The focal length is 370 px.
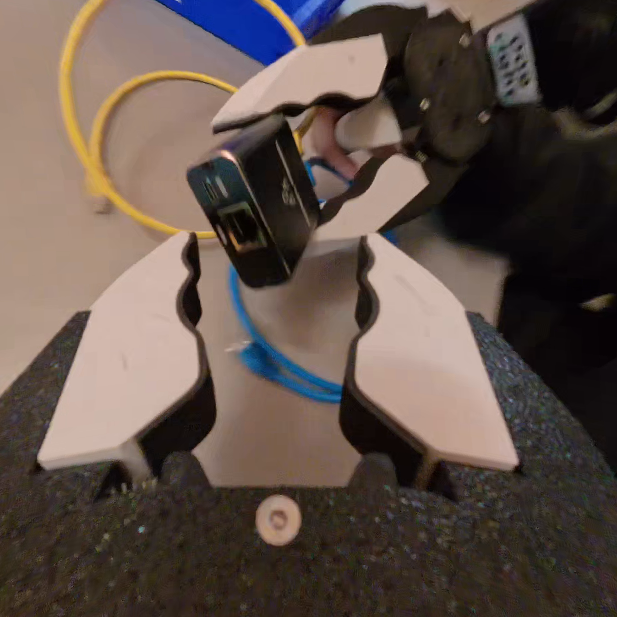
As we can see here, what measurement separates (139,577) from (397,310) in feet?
0.228

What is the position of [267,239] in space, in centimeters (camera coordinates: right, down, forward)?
(-1.5, -2.5, 12.6)

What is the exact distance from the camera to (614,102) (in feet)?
2.934

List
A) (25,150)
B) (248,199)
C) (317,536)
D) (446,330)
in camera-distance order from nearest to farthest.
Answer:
(317,536)
(446,330)
(248,199)
(25,150)

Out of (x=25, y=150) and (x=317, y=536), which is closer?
(x=317, y=536)

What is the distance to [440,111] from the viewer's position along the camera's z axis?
186 mm

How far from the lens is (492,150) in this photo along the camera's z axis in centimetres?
27.3

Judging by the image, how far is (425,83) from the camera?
0.178m

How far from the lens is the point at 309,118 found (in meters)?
0.228

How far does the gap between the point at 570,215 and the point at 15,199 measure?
0.436 m

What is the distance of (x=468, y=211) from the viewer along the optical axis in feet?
1.057

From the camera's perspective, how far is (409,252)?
1.087ft

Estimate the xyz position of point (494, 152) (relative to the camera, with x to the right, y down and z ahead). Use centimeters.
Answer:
(13.8, -11.9, 27.4)

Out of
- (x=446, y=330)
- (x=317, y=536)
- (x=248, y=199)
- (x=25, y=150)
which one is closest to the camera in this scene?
(x=317, y=536)

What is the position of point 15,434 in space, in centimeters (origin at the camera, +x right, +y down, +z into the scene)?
(-5.0, 2.1, 6.2)

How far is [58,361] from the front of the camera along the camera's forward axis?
7.4cm

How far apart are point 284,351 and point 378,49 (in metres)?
0.197

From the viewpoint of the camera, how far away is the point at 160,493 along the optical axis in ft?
0.177

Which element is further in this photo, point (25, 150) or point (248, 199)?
point (25, 150)

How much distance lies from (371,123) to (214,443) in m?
0.220

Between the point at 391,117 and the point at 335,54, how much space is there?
5.3 centimetres

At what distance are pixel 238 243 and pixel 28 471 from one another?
0.088 m
